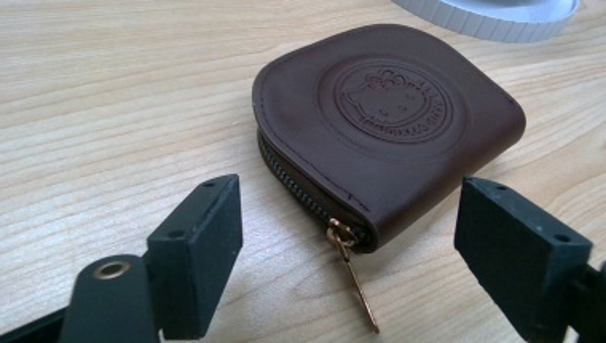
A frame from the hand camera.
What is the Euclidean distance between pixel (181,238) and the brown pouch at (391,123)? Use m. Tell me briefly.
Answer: Roughly 0.093 m.
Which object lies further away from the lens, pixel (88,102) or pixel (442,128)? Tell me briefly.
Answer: It would be pixel (88,102).
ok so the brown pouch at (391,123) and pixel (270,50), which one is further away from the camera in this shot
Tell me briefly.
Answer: Pixel (270,50) sits farther back.
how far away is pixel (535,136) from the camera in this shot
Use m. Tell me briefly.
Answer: I'd say 0.180 m.
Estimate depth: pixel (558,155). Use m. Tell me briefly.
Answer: 0.173 m, roughly.
